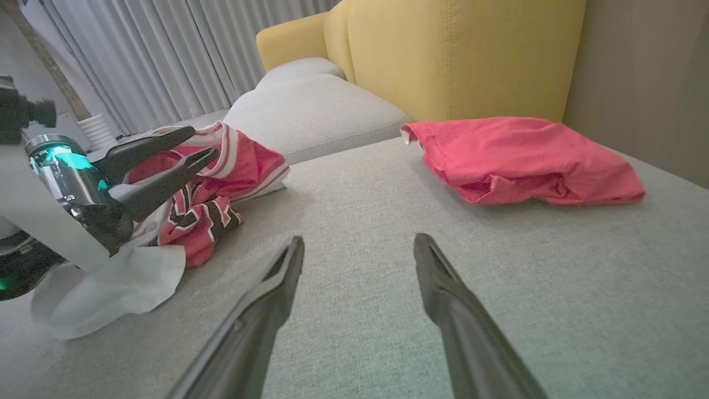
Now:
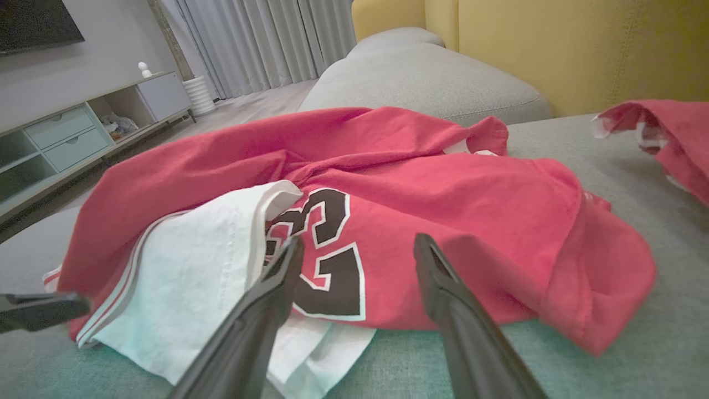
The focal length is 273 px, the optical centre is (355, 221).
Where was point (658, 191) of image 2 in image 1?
[437, 176]
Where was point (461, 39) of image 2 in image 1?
[355, 70]
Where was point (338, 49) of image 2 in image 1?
[249, 79]
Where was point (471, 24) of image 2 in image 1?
[359, 58]
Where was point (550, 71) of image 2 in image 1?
[411, 98]
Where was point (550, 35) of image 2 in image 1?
[406, 71]
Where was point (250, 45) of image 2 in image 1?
[153, 78]
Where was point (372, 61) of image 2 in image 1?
[277, 94]
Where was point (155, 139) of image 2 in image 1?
hidden
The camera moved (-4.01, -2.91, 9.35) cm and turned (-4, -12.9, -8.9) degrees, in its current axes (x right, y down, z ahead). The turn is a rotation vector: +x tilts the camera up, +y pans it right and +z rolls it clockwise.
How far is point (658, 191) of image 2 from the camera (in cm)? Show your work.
Match in image 1: (437, 176)
Lens distortion: too large to triangulate
Depth by eye ≈ 17.2 cm
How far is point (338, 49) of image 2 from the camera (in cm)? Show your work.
Match in image 1: (249, 79)
Lens distortion: small
Corrected for the turn = (249, 79) rotated by (4, 12.9, 8.9) degrees = (336, 52)
Disparity in y = 52 - 49 = 3 px, too small to triangulate
Depth by eye ≈ 311.2 cm
